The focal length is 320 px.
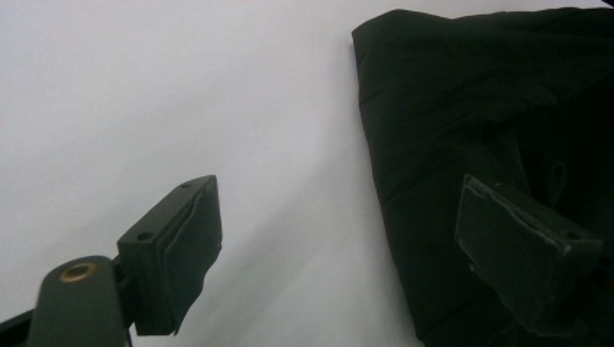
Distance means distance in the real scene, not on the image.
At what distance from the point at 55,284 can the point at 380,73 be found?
0.537 ft

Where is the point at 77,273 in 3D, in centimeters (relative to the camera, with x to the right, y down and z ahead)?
(-4.6, 2.0, 6.3)

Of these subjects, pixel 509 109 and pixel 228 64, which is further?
pixel 228 64

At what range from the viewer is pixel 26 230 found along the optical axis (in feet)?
0.425

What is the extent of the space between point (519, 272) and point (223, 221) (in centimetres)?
11.7

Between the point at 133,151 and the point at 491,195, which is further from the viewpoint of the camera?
the point at 133,151

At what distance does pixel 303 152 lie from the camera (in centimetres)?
17.6

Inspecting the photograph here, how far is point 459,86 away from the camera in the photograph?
0.165 meters

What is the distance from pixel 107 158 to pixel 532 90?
0.223 metres

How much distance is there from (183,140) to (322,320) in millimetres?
112

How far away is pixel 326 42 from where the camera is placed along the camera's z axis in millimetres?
228

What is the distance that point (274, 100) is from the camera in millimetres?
191

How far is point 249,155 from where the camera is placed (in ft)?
0.552

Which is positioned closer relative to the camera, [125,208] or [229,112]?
[125,208]

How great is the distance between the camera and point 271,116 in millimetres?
184

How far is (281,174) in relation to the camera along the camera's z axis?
16.6 centimetres

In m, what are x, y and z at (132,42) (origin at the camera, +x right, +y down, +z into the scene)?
(-0.108, -0.081, 0.193)

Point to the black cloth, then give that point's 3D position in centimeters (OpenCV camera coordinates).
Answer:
(462, 114), at (7.7, -2.9, 15.5)
